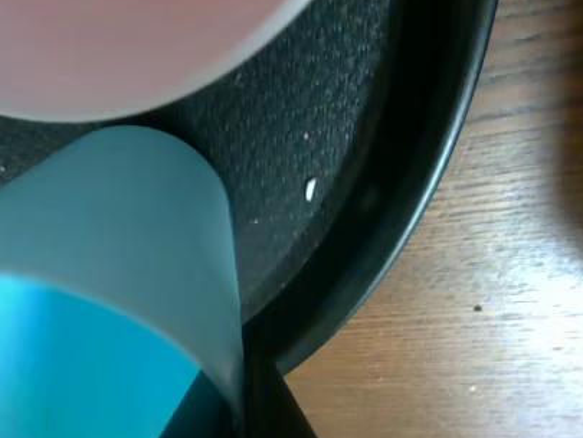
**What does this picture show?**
It is a close-up of a blue curved object and a pink object with a pale rim over a round black tray or pan on a wooden surface.

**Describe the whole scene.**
A round black tray or pan with a textured base sits on a brown wood-grain surface, with a few small specks scattered about. A blue curved object fills the lower left and a pink one with a pale rim is at the upper left. Dark pointed shapes, probably the gripper's, show at the bottom edge, and light reflects off the wood on the right.

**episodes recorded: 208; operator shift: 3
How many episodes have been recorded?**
208 episodes

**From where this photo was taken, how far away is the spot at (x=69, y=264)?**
About 7.2 cm.

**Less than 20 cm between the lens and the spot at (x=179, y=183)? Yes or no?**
Yes.

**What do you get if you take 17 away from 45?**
Taking 17 away from 45 leaves 28.

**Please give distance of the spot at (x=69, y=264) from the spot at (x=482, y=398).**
About 17.3 cm.

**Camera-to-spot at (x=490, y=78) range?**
About 13.1 cm.

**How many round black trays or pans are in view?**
One

